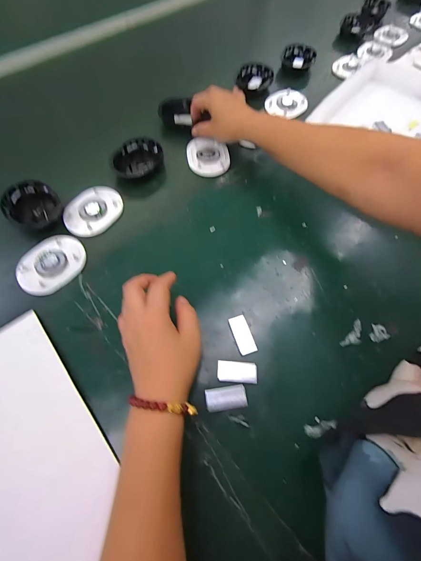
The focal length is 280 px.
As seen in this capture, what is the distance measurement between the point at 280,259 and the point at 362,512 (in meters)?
0.278

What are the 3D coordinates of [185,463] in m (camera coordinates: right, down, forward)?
(-0.025, 0.182, 0.275)

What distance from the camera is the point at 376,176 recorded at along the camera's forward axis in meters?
0.292

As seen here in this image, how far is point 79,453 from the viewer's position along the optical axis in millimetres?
380

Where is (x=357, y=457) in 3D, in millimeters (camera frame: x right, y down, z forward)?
(102, 122, 192)

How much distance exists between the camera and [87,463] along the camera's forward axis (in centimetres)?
37.2

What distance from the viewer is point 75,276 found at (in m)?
0.371

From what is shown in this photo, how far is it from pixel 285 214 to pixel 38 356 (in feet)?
1.494

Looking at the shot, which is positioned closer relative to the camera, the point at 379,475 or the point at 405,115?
the point at 379,475

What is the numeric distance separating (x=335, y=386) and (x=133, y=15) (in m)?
0.885

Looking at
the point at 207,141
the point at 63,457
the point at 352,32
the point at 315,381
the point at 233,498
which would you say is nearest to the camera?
the point at 233,498

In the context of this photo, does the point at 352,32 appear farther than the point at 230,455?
Yes

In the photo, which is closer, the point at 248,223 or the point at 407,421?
the point at 407,421

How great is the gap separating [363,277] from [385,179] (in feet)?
0.438

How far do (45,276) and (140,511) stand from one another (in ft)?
0.945

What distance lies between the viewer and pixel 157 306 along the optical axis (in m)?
0.278

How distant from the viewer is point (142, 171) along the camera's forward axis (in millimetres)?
450

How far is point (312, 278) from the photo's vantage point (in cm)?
37.2

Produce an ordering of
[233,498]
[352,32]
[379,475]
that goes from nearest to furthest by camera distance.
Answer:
[379,475] → [233,498] → [352,32]

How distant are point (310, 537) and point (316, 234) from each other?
34.4cm

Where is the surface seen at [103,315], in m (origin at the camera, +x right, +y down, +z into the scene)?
(-0.133, 0.043, 0.342)

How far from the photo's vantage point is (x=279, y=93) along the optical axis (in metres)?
0.548

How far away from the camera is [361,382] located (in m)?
0.312
